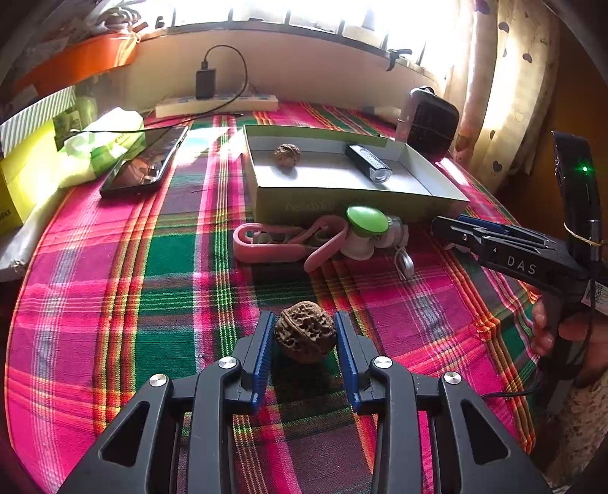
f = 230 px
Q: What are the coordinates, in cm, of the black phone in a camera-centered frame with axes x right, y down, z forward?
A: (-17.6, -9.1, 19.5)
